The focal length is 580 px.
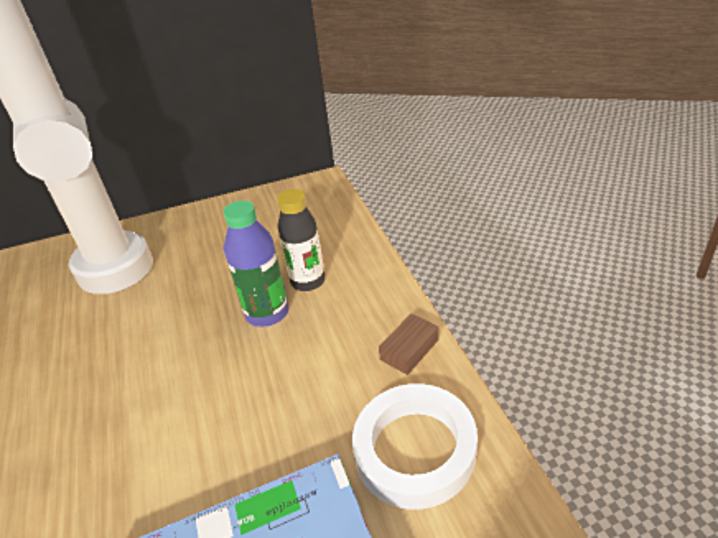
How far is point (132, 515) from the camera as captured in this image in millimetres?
517

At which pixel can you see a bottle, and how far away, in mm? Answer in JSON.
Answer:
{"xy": [300, 241], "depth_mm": 655}

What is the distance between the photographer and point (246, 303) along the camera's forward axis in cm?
64.8

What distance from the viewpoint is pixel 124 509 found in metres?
0.523

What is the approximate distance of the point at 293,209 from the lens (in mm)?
634

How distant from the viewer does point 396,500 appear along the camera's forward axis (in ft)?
1.592

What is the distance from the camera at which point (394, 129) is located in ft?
8.384

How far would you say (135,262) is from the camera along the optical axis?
0.731 meters

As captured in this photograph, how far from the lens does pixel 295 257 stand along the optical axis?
2.198ft
